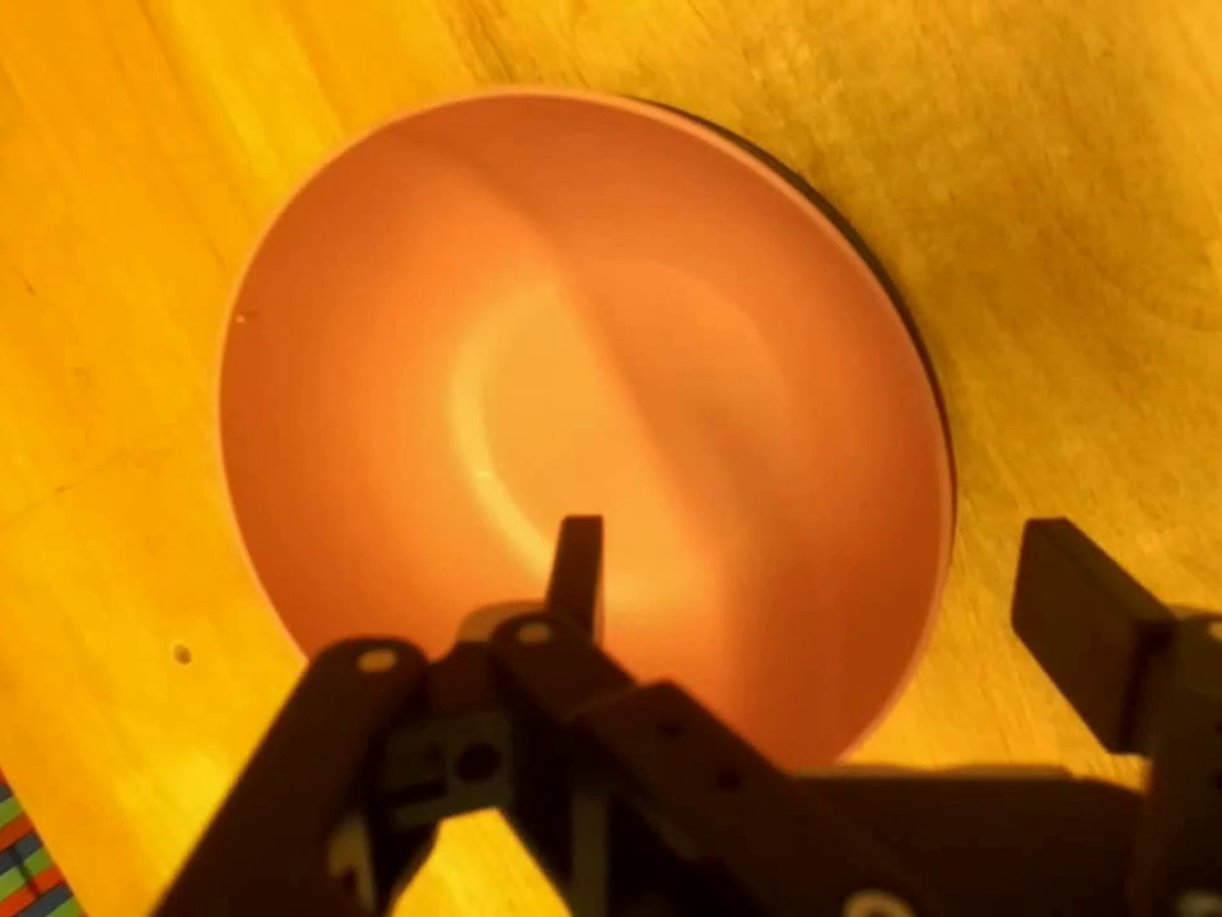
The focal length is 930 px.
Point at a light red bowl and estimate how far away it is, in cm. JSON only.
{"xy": [564, 326], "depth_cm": 27.0}
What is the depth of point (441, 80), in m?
0.270
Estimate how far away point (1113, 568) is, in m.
0.139
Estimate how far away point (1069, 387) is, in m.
0.234
